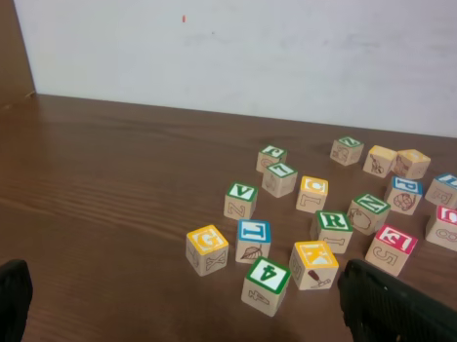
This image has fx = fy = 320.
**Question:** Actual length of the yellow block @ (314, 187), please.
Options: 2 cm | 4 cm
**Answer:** 4 cm

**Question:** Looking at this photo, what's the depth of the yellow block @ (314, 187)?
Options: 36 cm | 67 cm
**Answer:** 36 cm

